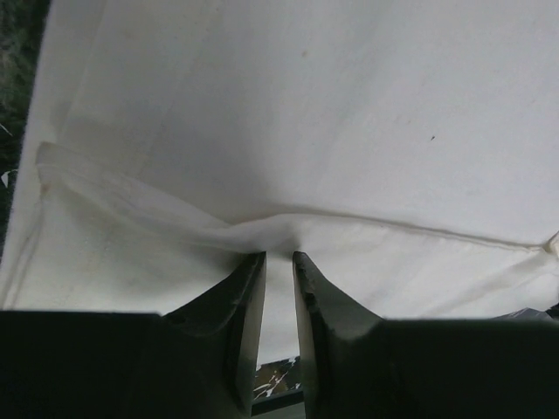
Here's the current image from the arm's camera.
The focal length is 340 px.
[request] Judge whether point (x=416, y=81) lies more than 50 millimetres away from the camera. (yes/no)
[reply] yes
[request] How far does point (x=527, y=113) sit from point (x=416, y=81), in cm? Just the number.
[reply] 8.2
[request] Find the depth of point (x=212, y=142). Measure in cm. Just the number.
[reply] 10.0
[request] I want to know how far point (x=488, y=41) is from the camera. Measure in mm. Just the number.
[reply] 117
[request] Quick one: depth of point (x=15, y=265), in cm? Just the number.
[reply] 10.1
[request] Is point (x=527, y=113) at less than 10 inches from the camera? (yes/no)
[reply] yes
